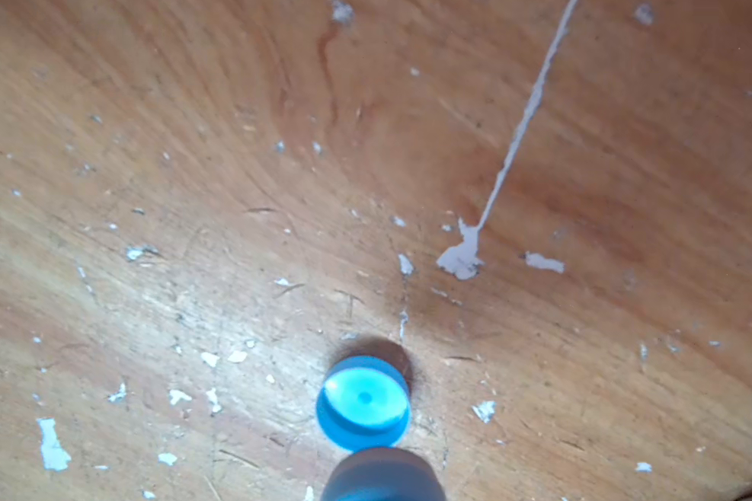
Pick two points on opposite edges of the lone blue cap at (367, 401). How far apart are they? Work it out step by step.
Physical size ≈ 2.6 cm
Edge pixels: (315, 410), (409, 395)
Apparent size = √((409 - 315)² + (410 - 395)²) = 95 px
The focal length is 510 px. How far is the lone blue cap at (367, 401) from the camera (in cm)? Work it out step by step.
Distance from the camera = focal length × physical size / apparent size = 510 × 2.6 / 95 = 14.0 cm
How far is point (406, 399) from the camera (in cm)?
14.0
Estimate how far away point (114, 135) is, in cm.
12.3
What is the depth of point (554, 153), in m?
0.12
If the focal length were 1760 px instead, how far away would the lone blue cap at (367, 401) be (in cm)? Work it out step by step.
Distance from the camera = focal length × physical size / apparent size = 1760 × 2.6 / 95 = 48.2 cm
